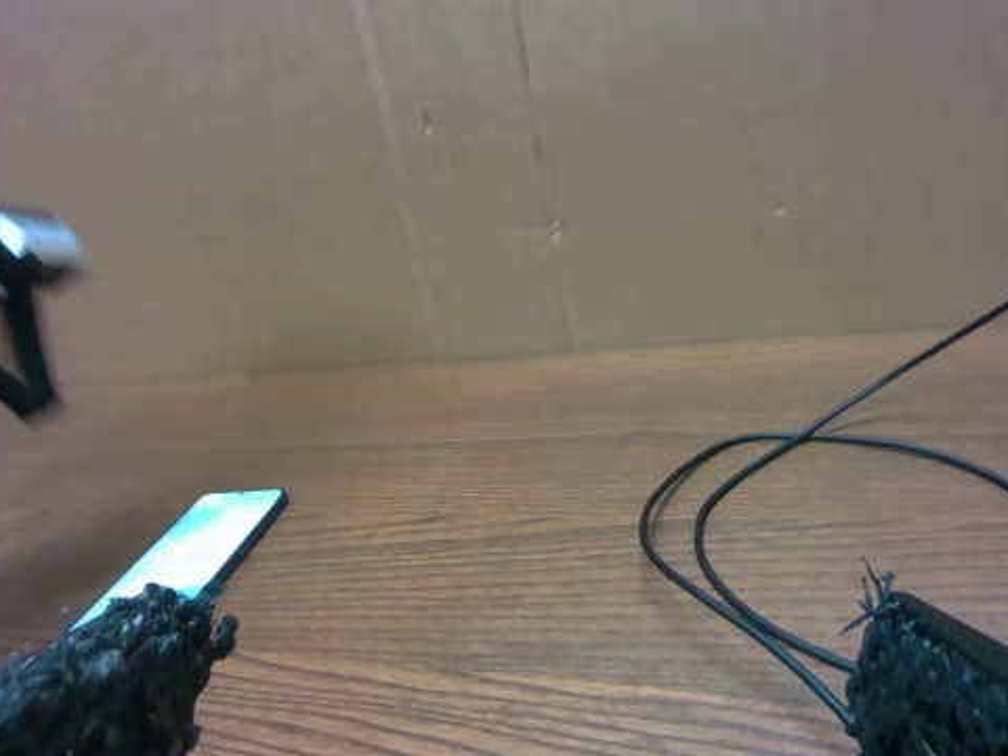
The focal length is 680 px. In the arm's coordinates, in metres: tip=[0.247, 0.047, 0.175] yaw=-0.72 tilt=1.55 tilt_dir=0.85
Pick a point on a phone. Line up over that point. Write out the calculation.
Phone: at (194, 557)
Where the gripper would land: below the picture
Offset right in the picture ≈ -0.262 m
Offset up in the picture ≈ 0.277 m
Picture right, in the arm's axes = (cos(yaw), sin(yaw)) = (cos(-0.72), sin(-0.72)) = (0.752, -0.659)
Picture up, in the arm's axes = (-sin(yaw), cos(yaw)) = (0.659, 0.752)
Move = offset right · picture right + offset up · picture up = -0.262 · (0.752, -0.659) + 0.277 · (0.659, 0.752) = (-0.014, 0.381) m
Goal = tip + move = (0.247, 0.047) + (-0.014, 0.381) = (0.233, 0.428) m
Distance to move = √((-0.014)² + 0.381²) = 0.381 m
Lined up to begin with (within 0.02 m)? 0.381 ≥ 0.02, so no
